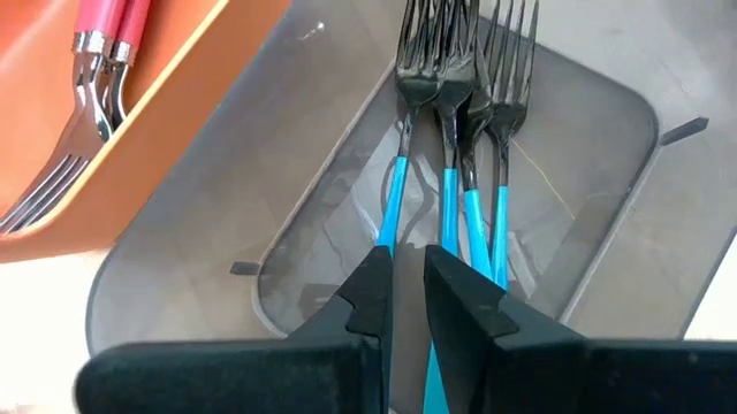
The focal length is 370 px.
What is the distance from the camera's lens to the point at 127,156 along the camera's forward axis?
0.142 metres

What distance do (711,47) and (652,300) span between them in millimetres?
118

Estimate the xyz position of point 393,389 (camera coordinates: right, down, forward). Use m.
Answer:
(0.011, 0.075, 0.154)

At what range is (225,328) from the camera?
166 mm

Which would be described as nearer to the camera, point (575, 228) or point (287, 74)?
point (575, 228)

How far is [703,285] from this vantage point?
0.496ft

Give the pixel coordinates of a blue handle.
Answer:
(438, 374)

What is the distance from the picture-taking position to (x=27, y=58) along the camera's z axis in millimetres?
195

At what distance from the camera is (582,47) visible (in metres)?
0.172

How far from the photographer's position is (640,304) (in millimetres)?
152

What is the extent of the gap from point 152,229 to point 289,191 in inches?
2.69

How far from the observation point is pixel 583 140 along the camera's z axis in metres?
0.165

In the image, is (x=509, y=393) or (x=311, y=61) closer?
(x=509, y=393)

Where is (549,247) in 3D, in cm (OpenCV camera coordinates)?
(7.8, 1.7, 15.8)

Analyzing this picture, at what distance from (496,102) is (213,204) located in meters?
0.136

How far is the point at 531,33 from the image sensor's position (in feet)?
0.568

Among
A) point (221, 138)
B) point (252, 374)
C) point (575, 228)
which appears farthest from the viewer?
point (221, 138)
